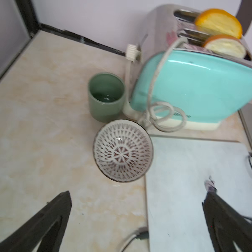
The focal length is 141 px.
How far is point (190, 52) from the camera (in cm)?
21.5
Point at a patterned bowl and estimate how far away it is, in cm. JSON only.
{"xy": [123, 150], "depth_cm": 30.0}
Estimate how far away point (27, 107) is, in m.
0.316
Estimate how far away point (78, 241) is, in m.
0.236
